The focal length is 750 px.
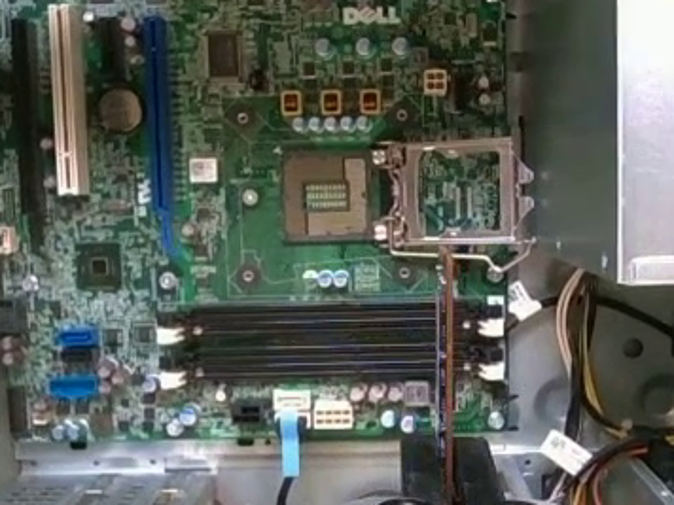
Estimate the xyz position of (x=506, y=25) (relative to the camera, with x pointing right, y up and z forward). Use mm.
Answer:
(80, 107, 348)

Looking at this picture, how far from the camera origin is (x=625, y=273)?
0.692 feet

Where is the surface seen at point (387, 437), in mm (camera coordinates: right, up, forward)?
(25, -92, 371)

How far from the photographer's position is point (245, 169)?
358mm

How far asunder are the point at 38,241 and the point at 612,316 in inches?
10.96

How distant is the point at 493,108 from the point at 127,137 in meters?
0.17

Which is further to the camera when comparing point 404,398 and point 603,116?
point 404,398

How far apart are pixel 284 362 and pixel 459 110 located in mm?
145

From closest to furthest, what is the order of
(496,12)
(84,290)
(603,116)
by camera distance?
(603,116)
(496,12)
(84,290)

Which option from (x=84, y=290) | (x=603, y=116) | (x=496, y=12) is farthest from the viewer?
(x=84, y=290)

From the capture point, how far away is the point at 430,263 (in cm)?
35.5

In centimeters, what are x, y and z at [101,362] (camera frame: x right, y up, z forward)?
(-11.3, -5.3, 36.8)

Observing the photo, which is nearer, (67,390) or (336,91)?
(336,91)

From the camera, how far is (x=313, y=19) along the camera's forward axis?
35.0 cm

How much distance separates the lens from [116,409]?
0.37 meters

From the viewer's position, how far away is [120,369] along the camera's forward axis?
36.9 centimetres

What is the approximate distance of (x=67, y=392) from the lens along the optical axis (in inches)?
14.51

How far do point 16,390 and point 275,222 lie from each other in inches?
5.87

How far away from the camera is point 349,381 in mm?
360

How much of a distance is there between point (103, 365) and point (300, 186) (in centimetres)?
12.8

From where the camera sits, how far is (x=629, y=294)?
361 mm

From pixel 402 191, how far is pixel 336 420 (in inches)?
4.45
